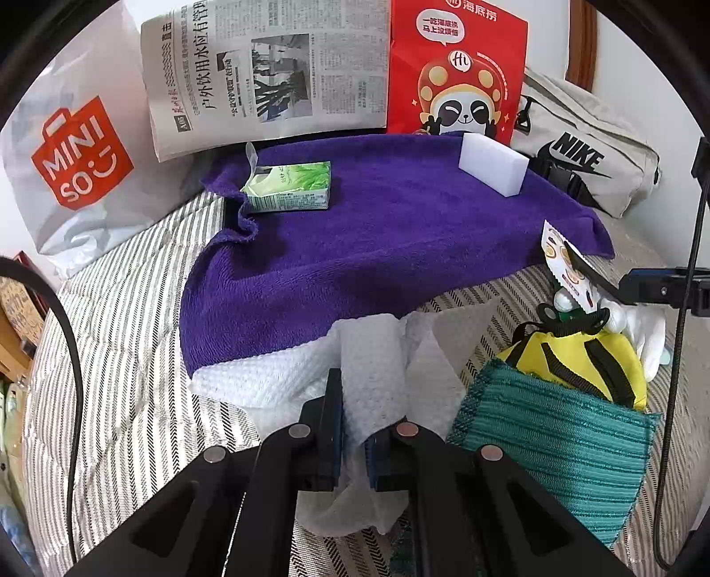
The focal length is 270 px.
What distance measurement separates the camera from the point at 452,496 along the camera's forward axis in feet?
0.166

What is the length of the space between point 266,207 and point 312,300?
0.123 metres

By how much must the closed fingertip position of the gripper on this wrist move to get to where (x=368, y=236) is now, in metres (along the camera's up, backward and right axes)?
(0.086, -0.061, 0.013)

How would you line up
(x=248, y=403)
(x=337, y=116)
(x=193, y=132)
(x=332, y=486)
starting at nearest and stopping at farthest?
(x=332, y=486), (x=248, y=403), (x=193, y=132), (x=337, y=116)

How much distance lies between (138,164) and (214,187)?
0.090 meters

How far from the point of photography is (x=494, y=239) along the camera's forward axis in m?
0.146

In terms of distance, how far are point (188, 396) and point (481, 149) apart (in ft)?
1.156

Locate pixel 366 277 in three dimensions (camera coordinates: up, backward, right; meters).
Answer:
(0.015, -0.129, 0.008)

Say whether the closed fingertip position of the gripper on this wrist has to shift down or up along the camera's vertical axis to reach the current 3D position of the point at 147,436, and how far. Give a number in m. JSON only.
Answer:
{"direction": "down", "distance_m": 0.032}

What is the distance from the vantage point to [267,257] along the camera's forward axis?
17.5cm

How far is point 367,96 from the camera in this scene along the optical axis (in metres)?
0.245

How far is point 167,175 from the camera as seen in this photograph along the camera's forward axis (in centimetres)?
20.4

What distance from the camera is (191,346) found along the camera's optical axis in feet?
0.379

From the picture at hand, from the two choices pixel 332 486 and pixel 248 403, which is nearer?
pixel 332 486

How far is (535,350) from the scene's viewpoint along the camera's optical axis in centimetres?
11.2

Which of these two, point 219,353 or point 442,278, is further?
point 442,278

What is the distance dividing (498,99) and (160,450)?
51.4cm

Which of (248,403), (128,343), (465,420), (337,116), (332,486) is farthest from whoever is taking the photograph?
(337,116)

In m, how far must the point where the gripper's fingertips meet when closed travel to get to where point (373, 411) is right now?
0.044

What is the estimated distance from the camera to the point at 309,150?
0.831ft

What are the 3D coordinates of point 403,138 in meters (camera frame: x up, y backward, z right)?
(0.204, -0.278, 0.064)

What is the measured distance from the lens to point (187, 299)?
0.389 feet

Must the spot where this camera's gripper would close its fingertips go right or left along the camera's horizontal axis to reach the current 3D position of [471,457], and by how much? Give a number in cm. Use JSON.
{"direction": "right", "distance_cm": 3.7}

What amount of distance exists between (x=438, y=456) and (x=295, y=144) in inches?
11.57

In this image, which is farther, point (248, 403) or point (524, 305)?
point (524, 305)

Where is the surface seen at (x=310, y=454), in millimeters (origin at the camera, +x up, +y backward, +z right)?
(-43, -71, -12)

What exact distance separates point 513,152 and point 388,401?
0.967ft
